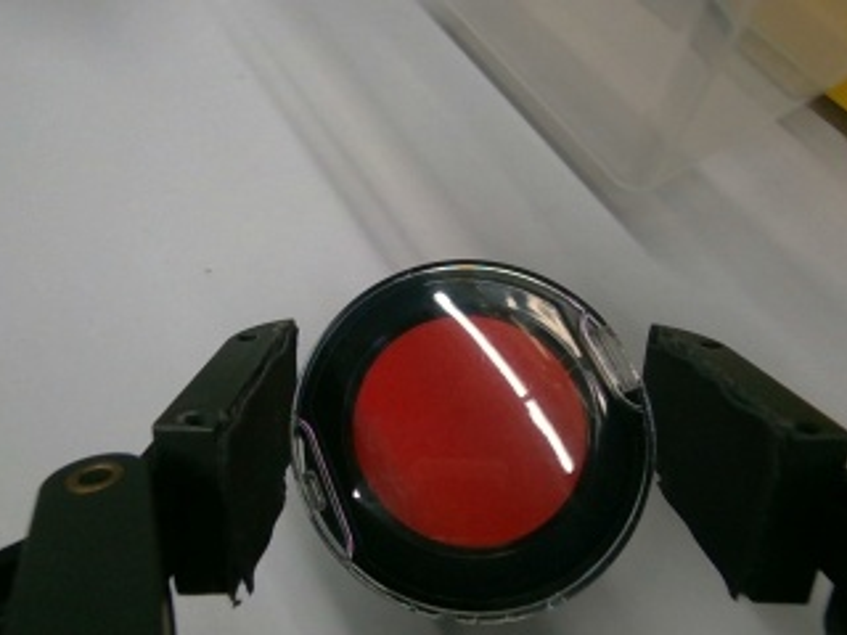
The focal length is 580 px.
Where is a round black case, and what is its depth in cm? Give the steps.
Position in the image: (472, 437)
Edges: (295, 441), (652, 441)
Size in pixels = 652 - 295 = 357 px
Real size ~ 5.0 cm
Depth = focal length * real size / size in pixels = 580 * 5.0 / 357 = 8.1 cm
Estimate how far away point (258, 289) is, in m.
0.155
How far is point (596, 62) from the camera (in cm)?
18.9
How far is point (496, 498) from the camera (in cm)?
7.8
